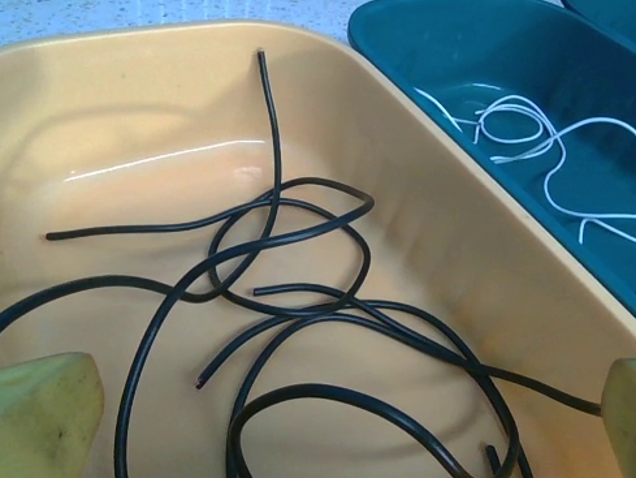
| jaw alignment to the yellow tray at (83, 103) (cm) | 10.7 to the left, 1.6 up |
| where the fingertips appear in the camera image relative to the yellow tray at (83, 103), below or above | below |
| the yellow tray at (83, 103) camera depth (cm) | 20.1 |
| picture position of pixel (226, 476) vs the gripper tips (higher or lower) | lower |
